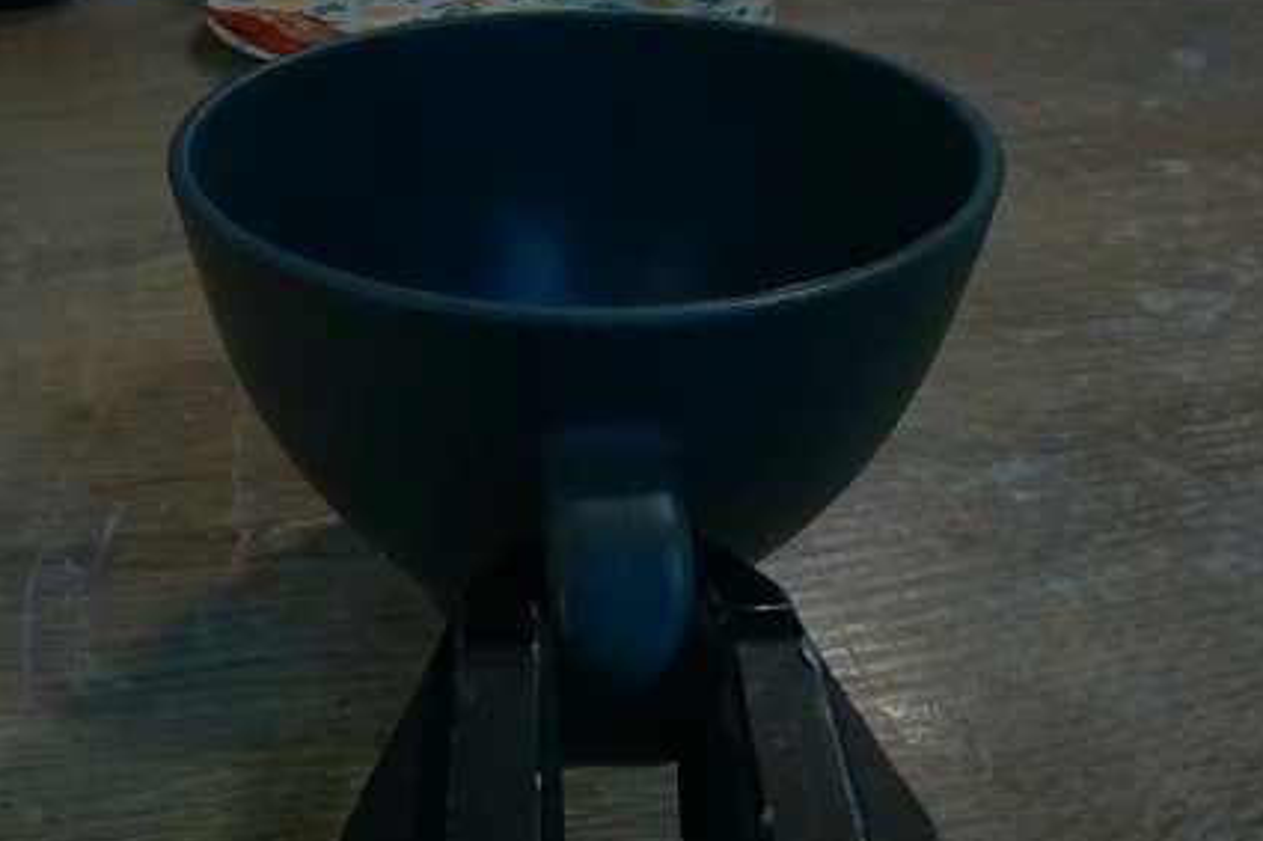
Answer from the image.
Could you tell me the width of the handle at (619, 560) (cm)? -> It measures about 1.1 centimeters.
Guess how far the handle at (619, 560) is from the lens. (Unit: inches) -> Its depth is about 3.6 inches.
